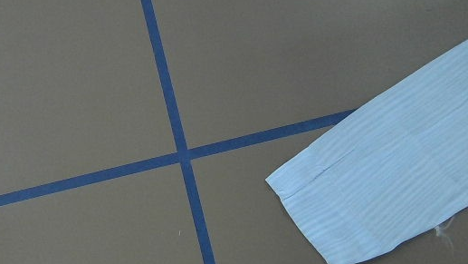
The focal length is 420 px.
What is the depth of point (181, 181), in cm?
38.5
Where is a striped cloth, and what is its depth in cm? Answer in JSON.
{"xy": [382, 178], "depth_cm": 37.3}
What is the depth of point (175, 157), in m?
0.389
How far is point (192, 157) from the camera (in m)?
0.388
